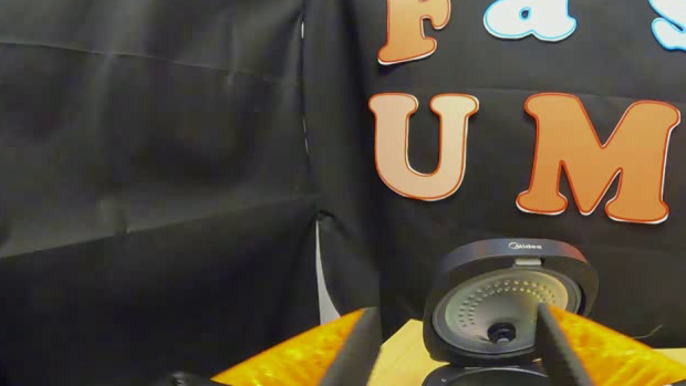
Tell me the distance from the camera to the point at (152, 218). I need it in inches. Number only.
Answer:
29.0
Say which is more distant from the camera: the point at (429, 194) or the point at (499, 263).
Answer:
point at (429, 194)
The point at (565, 294) or the point at (482, 113), which one's closer?
Answer:
point at (565, 294)
